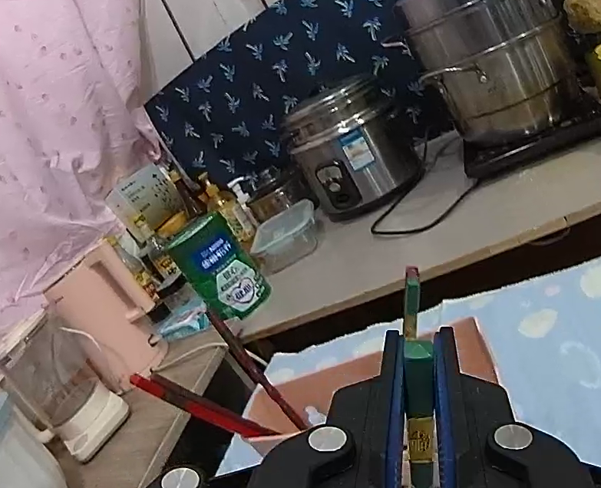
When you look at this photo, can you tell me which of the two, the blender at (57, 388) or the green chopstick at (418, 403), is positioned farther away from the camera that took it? The blender.
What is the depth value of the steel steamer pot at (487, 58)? About 682 millimeters.
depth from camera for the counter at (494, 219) About 665 millimeters.
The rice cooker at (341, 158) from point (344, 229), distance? About 152 millimeters.
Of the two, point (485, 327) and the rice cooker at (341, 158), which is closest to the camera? Point (485, 327).
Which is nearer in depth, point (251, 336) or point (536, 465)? Point (536, 465).
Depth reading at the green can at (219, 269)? About 851 millimeters.
